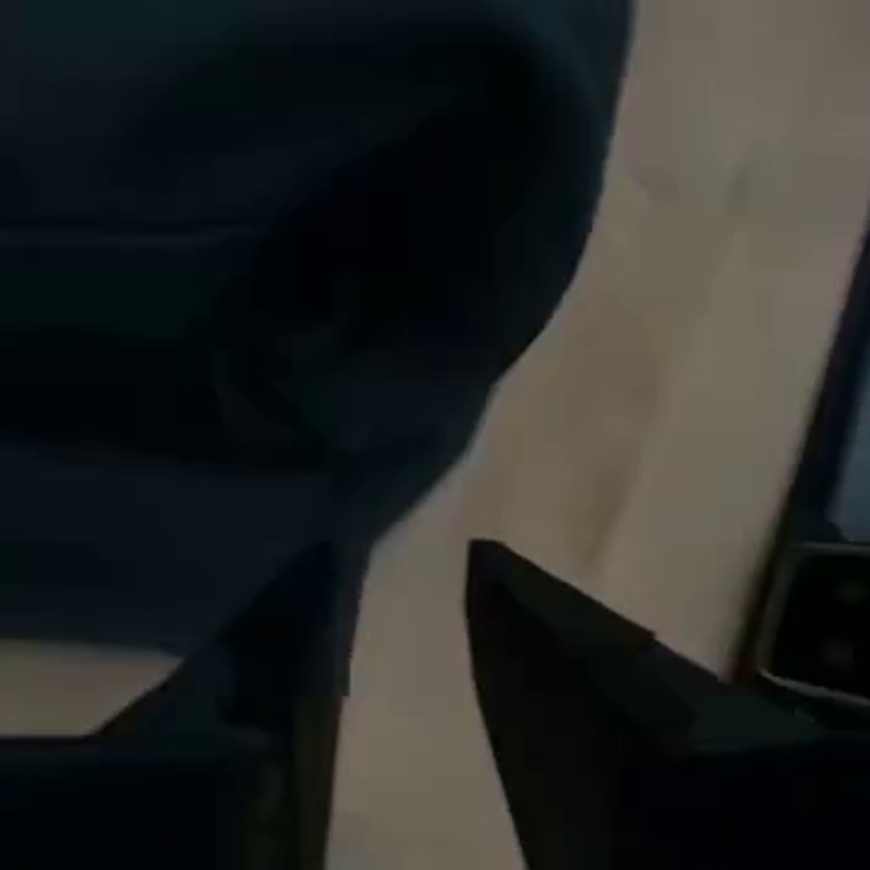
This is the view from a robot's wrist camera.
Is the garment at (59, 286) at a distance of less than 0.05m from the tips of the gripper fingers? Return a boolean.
False
